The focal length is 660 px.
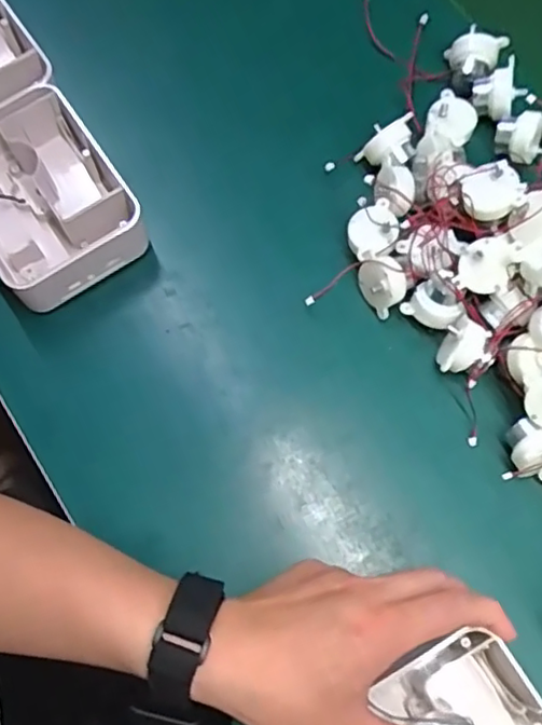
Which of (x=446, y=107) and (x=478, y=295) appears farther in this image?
(x=446, y=107)

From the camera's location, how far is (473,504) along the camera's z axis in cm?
40.1

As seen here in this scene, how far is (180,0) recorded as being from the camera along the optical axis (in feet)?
3.284

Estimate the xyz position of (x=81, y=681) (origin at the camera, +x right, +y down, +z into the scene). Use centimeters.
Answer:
(-13.5, 22.7, 44.3)

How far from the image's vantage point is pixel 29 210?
18.34 inches

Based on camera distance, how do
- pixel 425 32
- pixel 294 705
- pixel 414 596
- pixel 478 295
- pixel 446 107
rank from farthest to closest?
1. pixel 425 32
2. pixel 446 107
3. pixel 478 295
4. pixel 414 596
5. pixel 294 705

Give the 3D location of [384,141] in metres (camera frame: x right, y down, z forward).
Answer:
(0.074, -0.144, 0.455)

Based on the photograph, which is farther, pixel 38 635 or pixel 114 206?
pixel 114 206

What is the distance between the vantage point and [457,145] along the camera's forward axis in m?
0.460

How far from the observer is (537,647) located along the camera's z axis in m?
0.367

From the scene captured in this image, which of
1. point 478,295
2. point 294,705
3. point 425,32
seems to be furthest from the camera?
point 425,32

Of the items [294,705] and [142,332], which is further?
[142,332]

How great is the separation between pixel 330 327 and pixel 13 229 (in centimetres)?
23.6

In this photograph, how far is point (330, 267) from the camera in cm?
44.4

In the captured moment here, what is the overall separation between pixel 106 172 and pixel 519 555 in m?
0.369

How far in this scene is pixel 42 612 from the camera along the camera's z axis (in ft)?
1.014

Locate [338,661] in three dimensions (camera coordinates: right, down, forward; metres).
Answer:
(0.032, 0.142, 0.299)

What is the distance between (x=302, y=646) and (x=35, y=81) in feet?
1.302

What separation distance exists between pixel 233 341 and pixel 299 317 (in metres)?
0.047

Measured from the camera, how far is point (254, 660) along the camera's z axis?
29.7 cm

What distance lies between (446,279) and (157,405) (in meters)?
0.201

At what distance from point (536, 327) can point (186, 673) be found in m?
0.277

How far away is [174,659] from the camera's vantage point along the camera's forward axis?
0.295 metres
